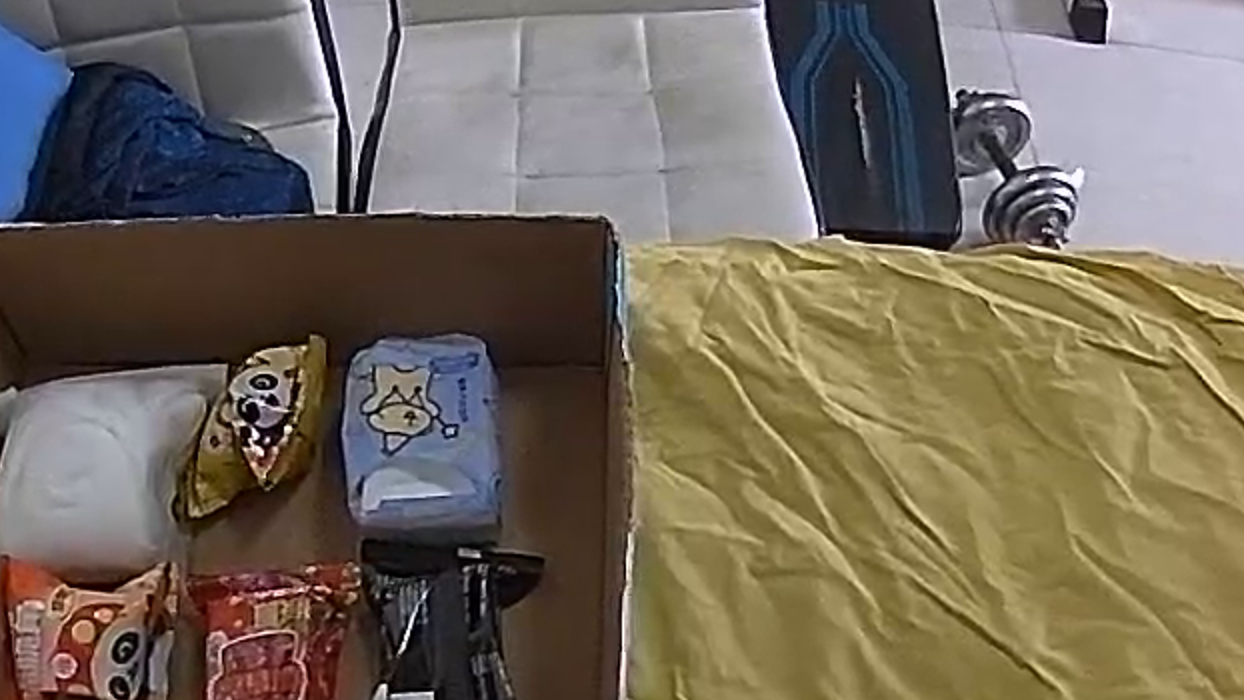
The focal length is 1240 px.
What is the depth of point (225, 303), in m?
0.605
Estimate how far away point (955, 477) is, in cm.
59.6
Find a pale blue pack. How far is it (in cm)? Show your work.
Location: (421, 433)
Edge pixels: (339, 438), (499, 438)
Apparent size = 499 - 339 = 160 px
True size ≈ 7.4 cm
Depth = focal length * true size / apparent size = 1240 * 7.4 / 160 = 57.4 cm
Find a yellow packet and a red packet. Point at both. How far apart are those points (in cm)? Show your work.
Yellow packet: pixel (255, 427), depth ≈ 57.6 cm
Red packet: pixel (271, 657), depth ≈ 52.4 cm
Gap in the image plane ≈ 10.1 cm
Depth gap = 57.6 - 52.4 = 5.2 cm
Total distance = sqrt(gap in the image plane^2 + depth gap^2) = sqrt(10.1^2 + 5.2^2) = 11.4 cm
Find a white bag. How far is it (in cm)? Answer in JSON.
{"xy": [91, 487], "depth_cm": 54.3}
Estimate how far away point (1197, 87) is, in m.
1.825
